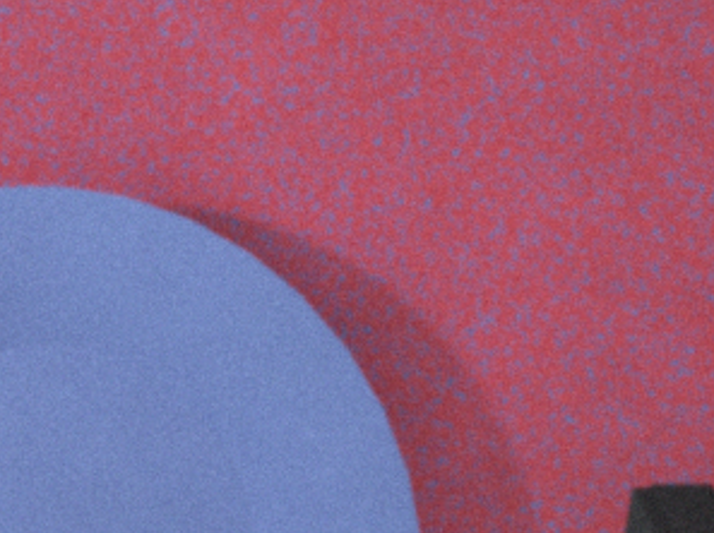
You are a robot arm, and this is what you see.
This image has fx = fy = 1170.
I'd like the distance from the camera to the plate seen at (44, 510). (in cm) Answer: 33.2
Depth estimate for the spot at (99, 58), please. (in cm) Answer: 32.9
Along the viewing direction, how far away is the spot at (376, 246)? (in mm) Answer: 330
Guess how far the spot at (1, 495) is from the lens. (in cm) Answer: 33.2
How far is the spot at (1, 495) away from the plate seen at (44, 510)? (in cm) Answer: 1.3
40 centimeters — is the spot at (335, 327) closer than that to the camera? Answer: yep
